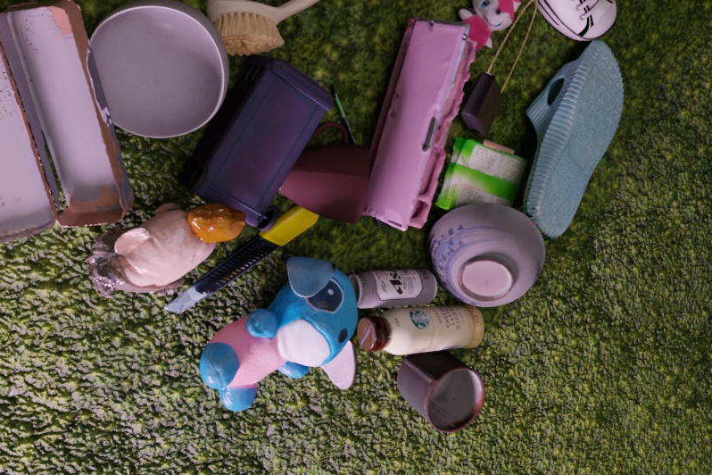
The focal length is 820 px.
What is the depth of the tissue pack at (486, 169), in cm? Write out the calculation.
Edge pixels: (471, 138), (447, 210)
Real size across the line of sight ≈ 9.4 cm
Size in pixels = √((471 - 447)² + (210 - 138)²) = 76 px
Distance from the camera = focal length × real size / size in pixels = 820 × 9.4 / 76 = 101.4 cm
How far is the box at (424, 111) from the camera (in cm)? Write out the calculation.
Edge pixels: (443, 21), (385, 224)
Real size across the line of sight ≈ 23.5 cm
Size in pixels = √((443 - 385)² + (224 - 21)²) = 211 px
Distance from the camera = focal length × real size / size in pixels = 820 × 23.5 / 211 = 91.3 cm
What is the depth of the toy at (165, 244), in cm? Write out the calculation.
Edge pixels: (93, 285), (244, 214)
Real size across the line of sight ≈ 16.3 cm
Size in pixels = √((244 - 93)² + (285 - 214)²) = 167 px
Distance from the camera = focal length × real size / size in pixels = 820 × 16.3 / 167 = 80.0 cm
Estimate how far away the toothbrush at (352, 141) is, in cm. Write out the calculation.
Edge pixels: (332, 84), (382, 227)
Real size across the line of sight ≈ 17.5 cm
Size in pixels = √((382 - 332)² + (227 - 84)²) = 151 px
Distance from the camera = focal length × real size / size in pixels = 820 × 17.5 / 151 = 95.0 cm
